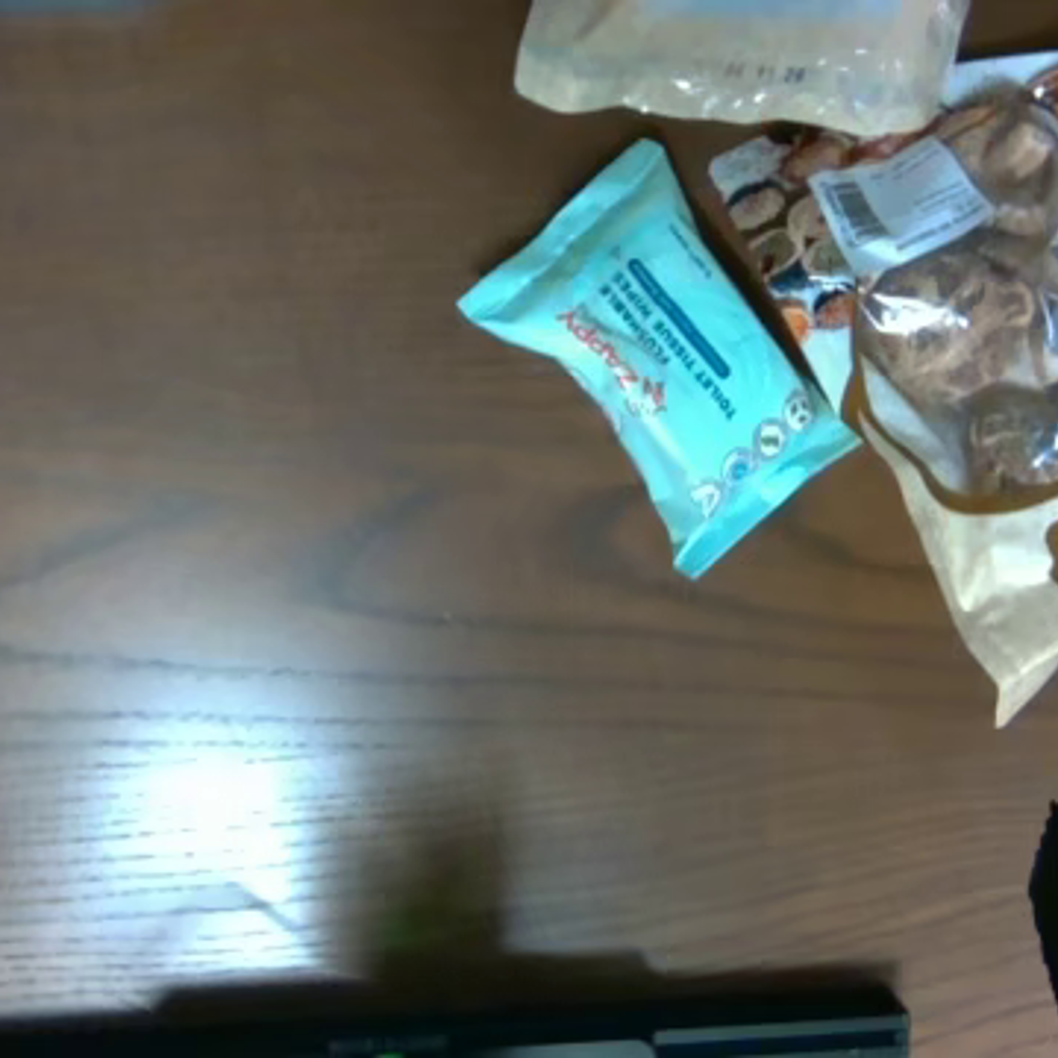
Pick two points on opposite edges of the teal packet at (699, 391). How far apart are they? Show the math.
Actual span ~ 12.4 cm
Edges: (554, 220), (788, 496)
Span in the image = sqrt((788 - 554)**2 + (496 - 220)**2) = 362 px
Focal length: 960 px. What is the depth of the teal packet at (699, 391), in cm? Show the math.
Depth = focal length * actual span / span in the image = 960 * 12.4 / 362 = 32.9 cm
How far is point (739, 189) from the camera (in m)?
0.334
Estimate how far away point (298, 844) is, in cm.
36.4
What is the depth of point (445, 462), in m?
0.347
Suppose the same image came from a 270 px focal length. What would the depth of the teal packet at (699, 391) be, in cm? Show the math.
Depth = focal length * actual span / span in the image = 270 * 12.4 / 362 = 9.2 cm
